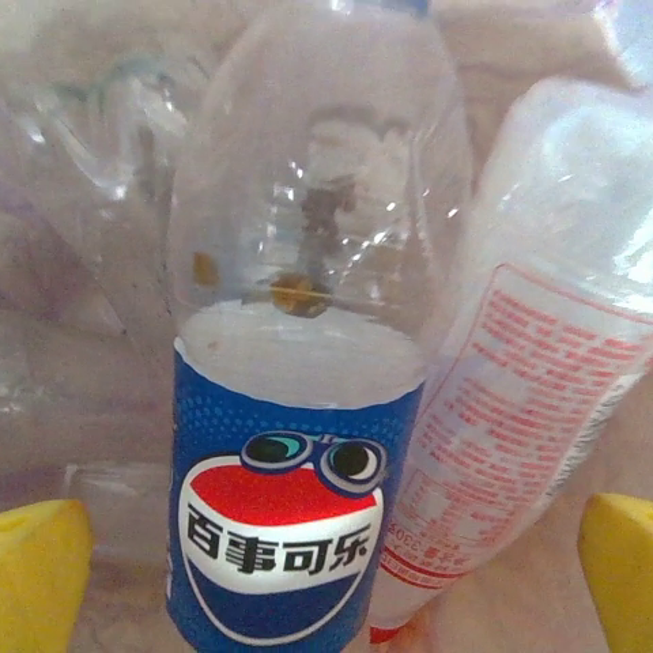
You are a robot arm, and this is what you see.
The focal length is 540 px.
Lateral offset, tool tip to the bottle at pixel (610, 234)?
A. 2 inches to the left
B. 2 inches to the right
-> B. 2 inches to the right
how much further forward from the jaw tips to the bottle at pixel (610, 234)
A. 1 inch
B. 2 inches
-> A. 1 inch
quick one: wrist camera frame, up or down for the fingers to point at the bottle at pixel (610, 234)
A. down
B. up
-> B. up
